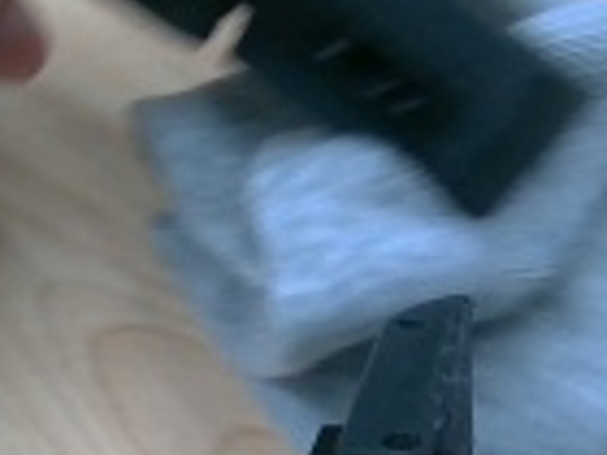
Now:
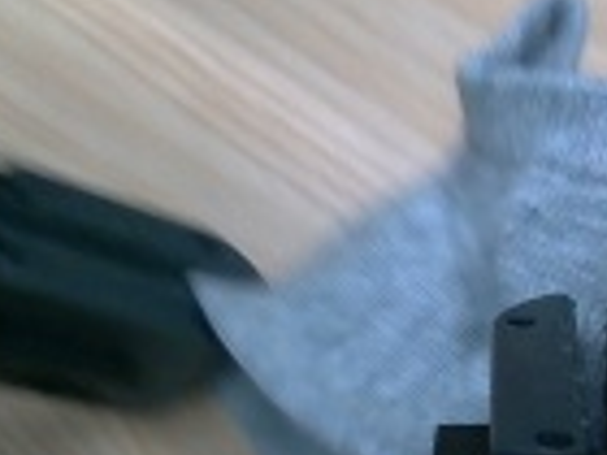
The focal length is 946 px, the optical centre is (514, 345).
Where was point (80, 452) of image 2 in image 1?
moved
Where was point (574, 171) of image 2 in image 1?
hidden
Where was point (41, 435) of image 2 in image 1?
moved
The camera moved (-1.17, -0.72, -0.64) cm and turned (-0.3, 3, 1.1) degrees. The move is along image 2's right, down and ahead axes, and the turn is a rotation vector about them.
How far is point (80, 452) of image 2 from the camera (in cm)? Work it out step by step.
In image 1: it moved, so can't triangulate
Depth by eye ≈ 14.4 cm
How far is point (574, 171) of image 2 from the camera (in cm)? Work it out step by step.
In image 1: hidden, so can't triangulate
Depth by eye ≈ 13.9 cm
